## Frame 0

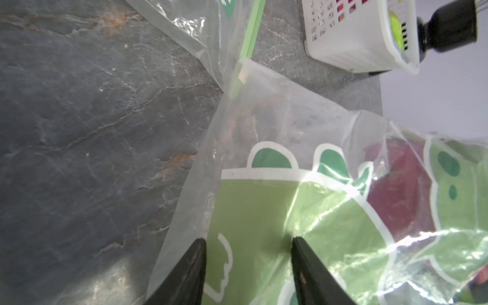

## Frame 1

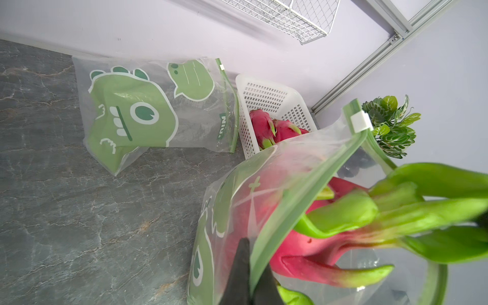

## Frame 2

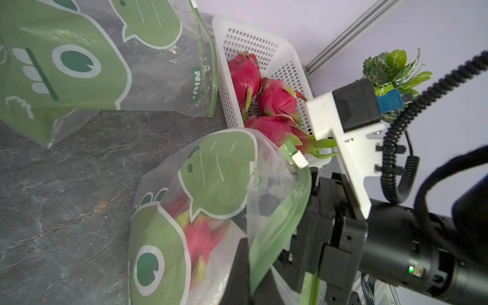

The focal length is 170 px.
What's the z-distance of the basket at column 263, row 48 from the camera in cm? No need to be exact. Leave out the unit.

48

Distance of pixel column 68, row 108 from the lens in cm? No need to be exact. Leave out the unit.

20

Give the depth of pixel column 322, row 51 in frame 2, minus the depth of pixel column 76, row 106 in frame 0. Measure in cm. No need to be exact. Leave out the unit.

61

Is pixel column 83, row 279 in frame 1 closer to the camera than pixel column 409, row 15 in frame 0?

Yes

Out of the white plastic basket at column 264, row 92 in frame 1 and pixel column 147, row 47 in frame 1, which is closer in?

pixel column 147, row 47 in frame 1

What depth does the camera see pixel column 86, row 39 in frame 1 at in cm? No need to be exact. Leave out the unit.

40

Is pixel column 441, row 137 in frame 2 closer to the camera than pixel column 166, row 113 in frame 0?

No

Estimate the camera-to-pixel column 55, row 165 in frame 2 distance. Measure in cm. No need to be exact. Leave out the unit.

25

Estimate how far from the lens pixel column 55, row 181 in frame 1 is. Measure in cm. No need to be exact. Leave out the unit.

28

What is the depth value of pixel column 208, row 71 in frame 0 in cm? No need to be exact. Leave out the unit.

16

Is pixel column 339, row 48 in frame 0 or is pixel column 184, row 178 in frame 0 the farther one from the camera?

pixel column 339, row 48 in frame 0

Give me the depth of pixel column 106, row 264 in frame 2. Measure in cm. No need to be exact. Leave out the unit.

24

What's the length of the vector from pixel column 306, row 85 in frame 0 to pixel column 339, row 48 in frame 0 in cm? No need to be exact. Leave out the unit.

6

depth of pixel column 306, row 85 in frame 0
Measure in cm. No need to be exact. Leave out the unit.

27

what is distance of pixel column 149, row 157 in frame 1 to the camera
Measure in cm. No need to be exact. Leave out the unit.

37

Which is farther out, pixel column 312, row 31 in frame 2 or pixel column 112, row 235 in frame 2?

pixel column 312, row 31 in frame 2

